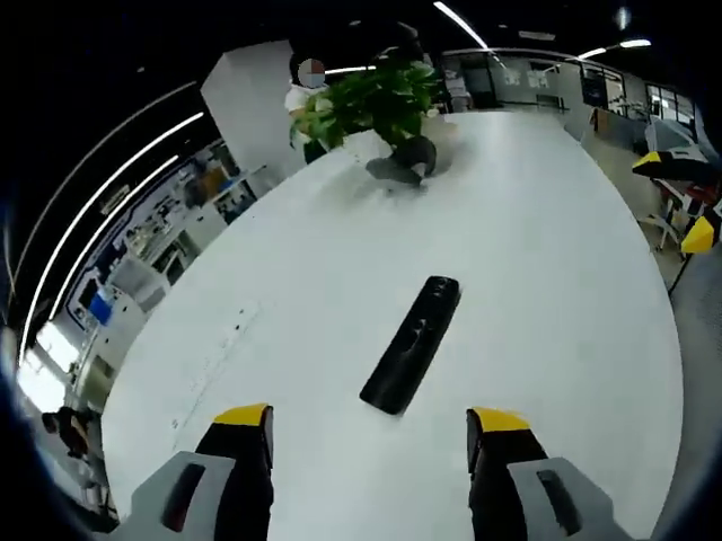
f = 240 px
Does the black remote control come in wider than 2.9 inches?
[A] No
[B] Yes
A
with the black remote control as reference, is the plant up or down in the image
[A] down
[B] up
B
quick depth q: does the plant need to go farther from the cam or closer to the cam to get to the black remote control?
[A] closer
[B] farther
A
